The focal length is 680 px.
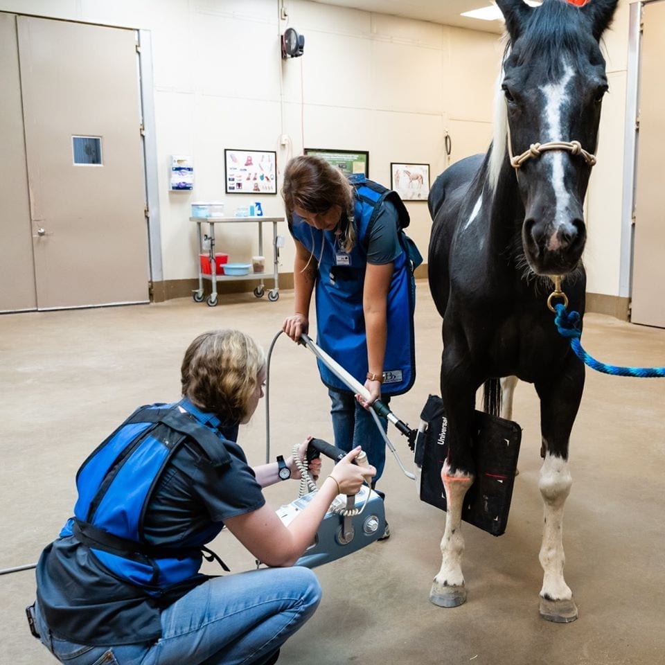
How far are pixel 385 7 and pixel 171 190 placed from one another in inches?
140

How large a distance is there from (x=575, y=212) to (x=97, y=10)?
6896 millimetres

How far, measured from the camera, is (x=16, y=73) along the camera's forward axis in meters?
6.59

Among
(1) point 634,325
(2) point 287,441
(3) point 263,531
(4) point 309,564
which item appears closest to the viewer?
(3) point 263,531

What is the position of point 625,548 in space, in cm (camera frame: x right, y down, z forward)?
(96, 71, 225)

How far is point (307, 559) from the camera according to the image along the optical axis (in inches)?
67.8

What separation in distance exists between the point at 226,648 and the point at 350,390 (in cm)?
108

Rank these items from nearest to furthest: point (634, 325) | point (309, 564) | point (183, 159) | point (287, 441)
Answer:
point (309, 564), point (287, 441), point (634, 325), point (183, 159)

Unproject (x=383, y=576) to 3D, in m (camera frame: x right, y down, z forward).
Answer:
(0.16, 0.75, 2.10)

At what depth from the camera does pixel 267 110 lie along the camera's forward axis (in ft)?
26.2

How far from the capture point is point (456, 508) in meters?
2.04

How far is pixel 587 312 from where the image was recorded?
682 cm

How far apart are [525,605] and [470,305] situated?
869mm

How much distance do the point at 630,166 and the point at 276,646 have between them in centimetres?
590

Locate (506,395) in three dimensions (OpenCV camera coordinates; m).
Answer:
(0.80, 0.29, 3.15)

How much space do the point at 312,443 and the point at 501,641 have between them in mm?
710

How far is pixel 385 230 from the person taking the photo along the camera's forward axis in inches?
82.8

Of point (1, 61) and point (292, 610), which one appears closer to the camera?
point (292, 610)

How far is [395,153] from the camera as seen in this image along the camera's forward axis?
8.98 m

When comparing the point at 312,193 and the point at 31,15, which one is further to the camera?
the point at 31,15

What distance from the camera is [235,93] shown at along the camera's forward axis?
776cm

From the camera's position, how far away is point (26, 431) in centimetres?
339
